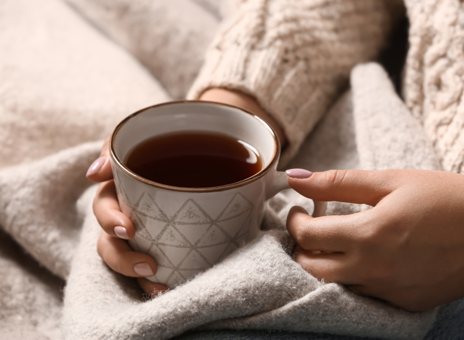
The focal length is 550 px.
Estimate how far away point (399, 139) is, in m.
0.375
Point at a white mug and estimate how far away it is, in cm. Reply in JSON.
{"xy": [195, 210], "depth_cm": 28.1}
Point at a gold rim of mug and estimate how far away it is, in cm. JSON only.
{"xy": [195, 189], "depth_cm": 27.3}
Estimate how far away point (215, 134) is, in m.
0.350
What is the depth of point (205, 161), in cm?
34.0
